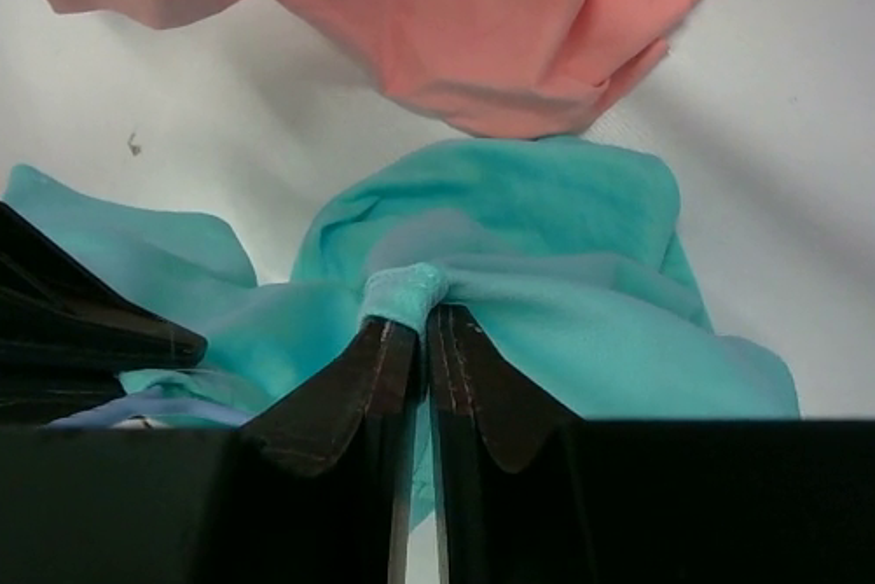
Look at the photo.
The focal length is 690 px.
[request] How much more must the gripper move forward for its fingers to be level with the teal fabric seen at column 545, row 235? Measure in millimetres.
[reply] 209mm
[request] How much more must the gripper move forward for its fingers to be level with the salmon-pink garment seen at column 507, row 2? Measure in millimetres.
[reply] 330mm
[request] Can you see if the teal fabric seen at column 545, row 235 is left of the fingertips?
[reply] no
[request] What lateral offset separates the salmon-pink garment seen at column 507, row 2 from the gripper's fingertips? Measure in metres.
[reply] right 0.055m
